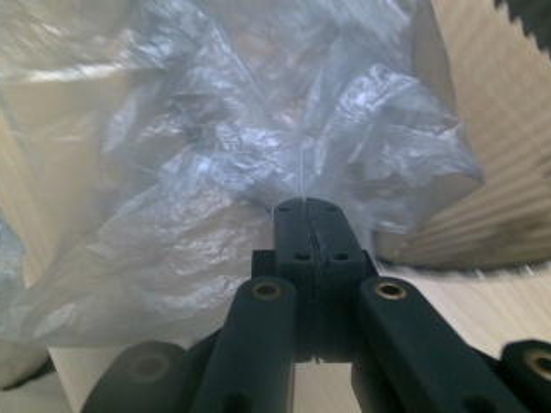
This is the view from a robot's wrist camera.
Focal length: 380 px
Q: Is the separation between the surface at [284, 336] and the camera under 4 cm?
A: No
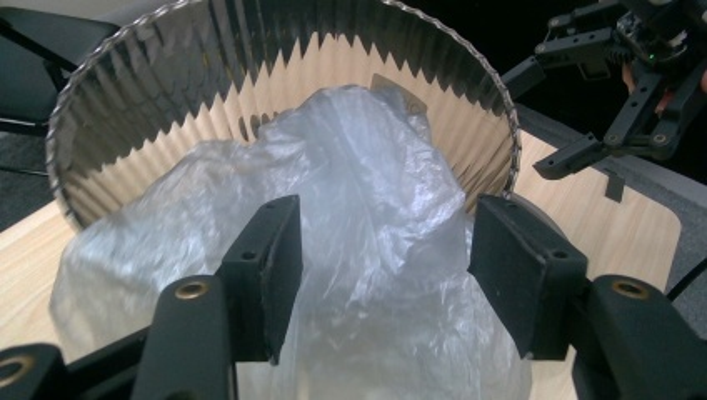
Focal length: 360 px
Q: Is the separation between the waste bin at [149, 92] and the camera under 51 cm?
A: Yes
